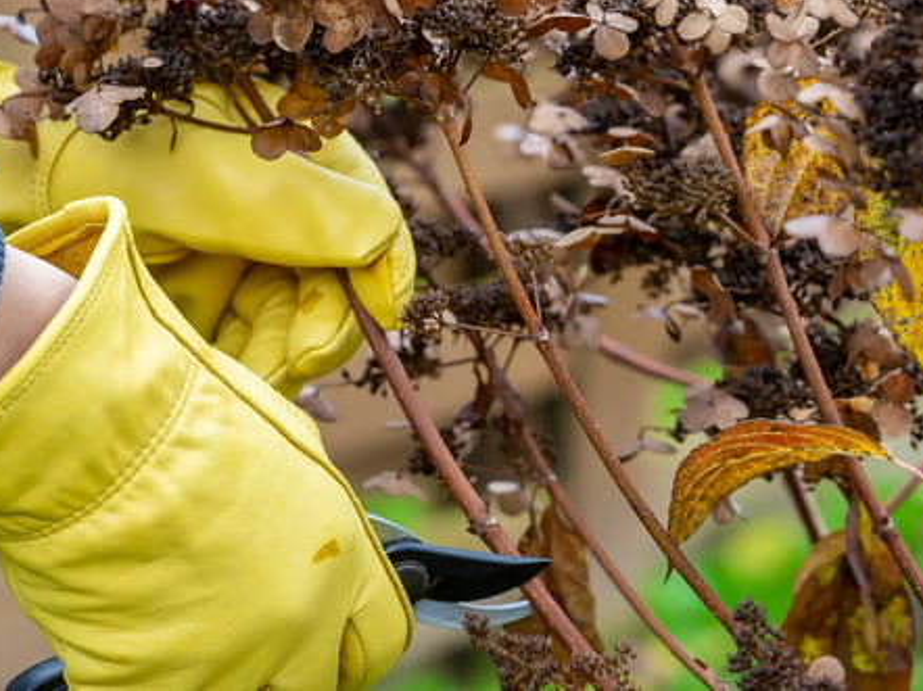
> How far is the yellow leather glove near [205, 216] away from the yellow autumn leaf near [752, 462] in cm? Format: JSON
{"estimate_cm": 22.8}
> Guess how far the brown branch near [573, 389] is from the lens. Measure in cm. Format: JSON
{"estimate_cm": 67.0}
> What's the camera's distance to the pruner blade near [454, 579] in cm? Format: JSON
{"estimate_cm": 71.4}
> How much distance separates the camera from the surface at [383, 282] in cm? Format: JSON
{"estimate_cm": 72.0}
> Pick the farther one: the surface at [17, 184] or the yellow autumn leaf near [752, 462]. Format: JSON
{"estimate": "surface at [17, 184]"}
